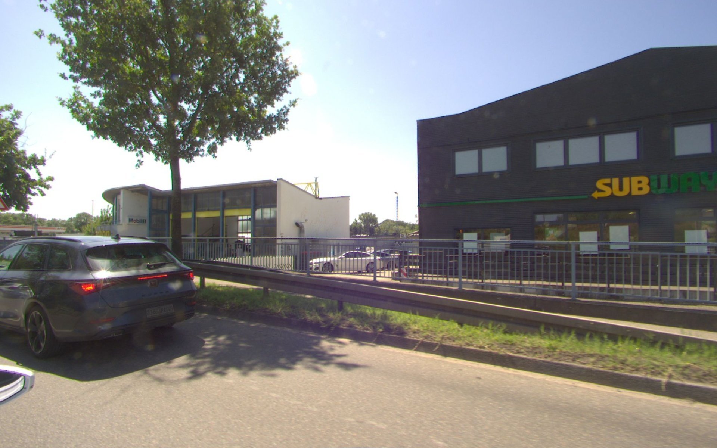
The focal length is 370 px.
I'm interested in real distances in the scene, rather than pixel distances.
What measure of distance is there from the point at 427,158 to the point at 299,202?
1361cm

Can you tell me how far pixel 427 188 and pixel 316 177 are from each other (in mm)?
16504

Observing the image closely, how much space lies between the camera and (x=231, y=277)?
735 centimetres

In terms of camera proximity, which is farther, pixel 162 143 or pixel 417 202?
pixel 417 202

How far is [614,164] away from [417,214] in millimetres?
7885

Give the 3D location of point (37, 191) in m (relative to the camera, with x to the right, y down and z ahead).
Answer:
(-14.35, -1.69, 16.38)

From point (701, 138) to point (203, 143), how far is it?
1631 cm

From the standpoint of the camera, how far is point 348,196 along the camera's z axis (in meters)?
35.6

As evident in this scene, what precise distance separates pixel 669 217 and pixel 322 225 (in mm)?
23109

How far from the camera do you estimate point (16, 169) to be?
14430 mm

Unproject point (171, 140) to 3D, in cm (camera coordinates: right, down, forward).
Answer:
(-449, -208, 877)

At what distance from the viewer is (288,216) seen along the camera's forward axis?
2687 cm

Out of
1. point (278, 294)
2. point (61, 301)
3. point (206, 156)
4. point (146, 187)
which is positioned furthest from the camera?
point (146, 187)

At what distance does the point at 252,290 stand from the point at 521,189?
39.0 ft

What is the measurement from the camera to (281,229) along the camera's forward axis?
26163 millimetres

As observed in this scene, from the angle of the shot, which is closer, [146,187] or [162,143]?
[162,143]

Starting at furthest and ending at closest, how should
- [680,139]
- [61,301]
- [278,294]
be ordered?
[680,139] → [278,294] → [61,301]

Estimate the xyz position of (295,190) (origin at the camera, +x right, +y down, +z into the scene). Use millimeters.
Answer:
(-4813, -2896, 27730)

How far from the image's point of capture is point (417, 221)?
17374 millimetres

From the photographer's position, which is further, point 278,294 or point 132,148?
point 132,148

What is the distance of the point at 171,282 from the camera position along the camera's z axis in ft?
16.1

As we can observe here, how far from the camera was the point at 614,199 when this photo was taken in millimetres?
13802

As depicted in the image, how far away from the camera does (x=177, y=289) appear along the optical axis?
16.0 feet
